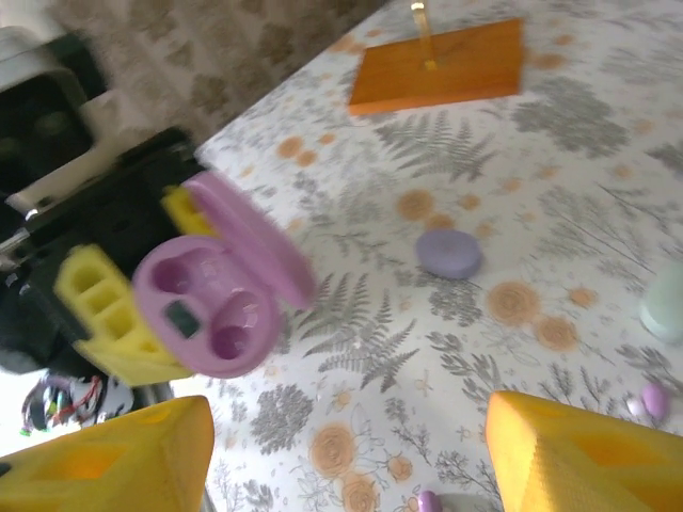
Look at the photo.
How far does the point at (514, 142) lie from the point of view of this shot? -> 17.3 inches
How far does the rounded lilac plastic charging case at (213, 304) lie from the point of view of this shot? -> 5.9 inches
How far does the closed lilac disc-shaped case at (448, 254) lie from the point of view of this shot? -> 14.6 inches
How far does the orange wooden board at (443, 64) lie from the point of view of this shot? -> 20.5 inches
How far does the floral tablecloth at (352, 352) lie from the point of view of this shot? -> 15.1 inches
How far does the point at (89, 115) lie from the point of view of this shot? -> 5.9 inches
